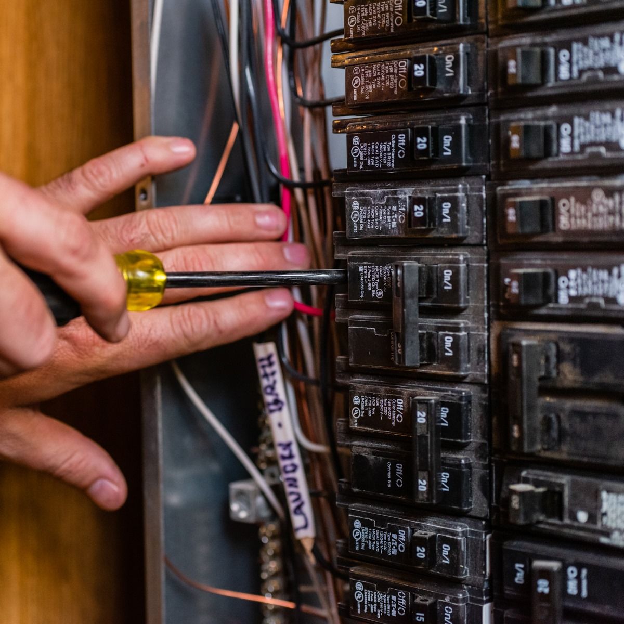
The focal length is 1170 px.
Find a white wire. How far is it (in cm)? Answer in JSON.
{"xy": [228, 440], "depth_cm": 52.2}
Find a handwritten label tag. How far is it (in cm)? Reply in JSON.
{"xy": [285, 440], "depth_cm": 49.9}
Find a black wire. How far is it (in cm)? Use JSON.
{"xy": [250, 91], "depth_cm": 49.2}
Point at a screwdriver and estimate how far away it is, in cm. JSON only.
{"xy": [156, 282], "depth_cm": 40.0}
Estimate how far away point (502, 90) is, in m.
0.388
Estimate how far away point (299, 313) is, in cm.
50.3
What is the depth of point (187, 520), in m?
0.524
